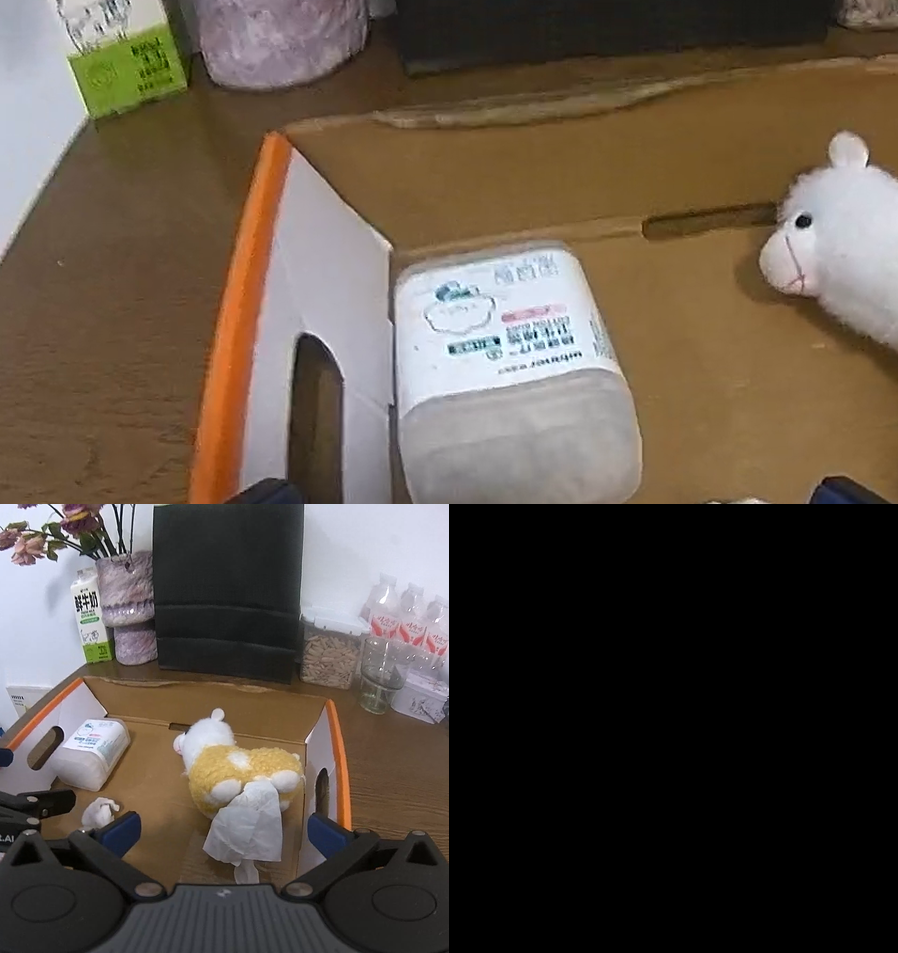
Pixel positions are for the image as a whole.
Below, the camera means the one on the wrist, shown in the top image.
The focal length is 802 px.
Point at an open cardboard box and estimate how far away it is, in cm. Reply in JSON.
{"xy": [671, 152], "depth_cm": 30.7}
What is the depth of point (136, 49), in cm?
43.8
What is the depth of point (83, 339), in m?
0.307
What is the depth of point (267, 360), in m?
0.206
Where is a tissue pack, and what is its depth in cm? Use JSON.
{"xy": [510, 386], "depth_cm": 21.7}
